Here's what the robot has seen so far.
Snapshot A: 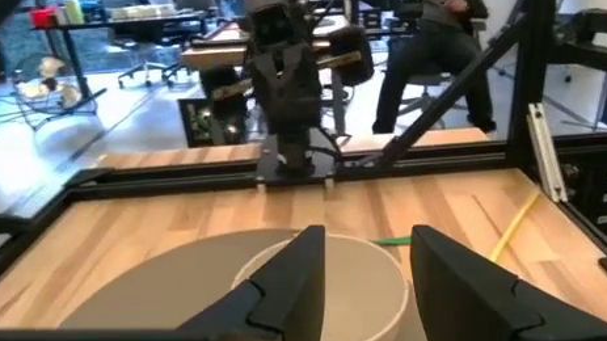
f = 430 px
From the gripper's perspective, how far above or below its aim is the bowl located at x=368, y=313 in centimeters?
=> Down: 19.1 cm
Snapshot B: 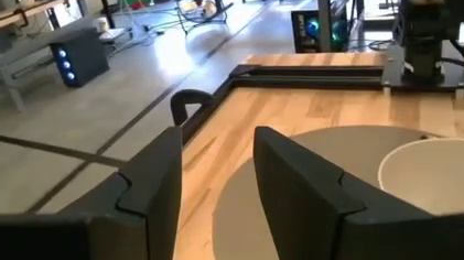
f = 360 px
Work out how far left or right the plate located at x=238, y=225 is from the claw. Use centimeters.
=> Right: 5.4 cm
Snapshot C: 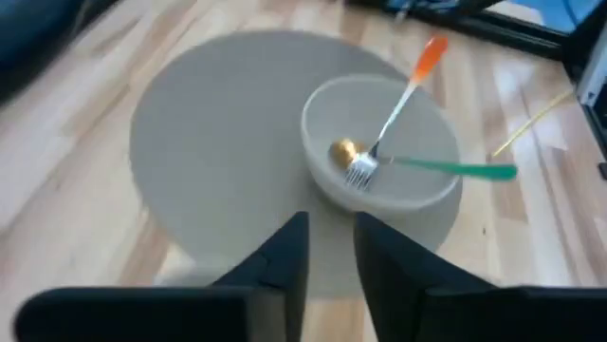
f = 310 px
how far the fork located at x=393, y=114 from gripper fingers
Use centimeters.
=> 24.0 cm
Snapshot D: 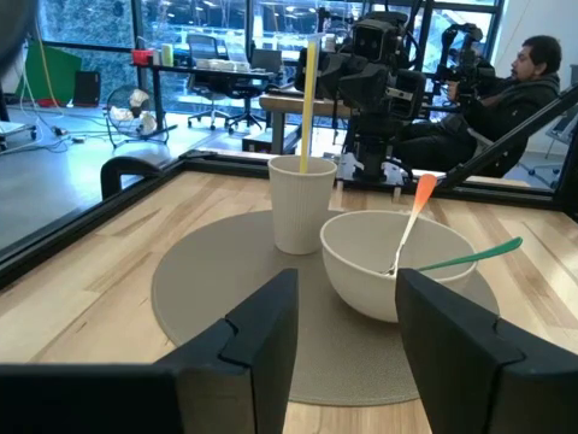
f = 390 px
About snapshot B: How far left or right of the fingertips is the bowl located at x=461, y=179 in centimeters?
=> Right: 27.1 cm
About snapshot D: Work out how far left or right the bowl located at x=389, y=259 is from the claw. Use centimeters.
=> Right: 7.4 cm
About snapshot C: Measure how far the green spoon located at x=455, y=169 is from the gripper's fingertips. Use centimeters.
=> 20.2 cm
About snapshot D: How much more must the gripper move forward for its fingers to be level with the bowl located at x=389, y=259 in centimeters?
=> 30.8 cm
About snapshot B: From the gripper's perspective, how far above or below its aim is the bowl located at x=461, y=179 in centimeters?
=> Down: 16.2 cm
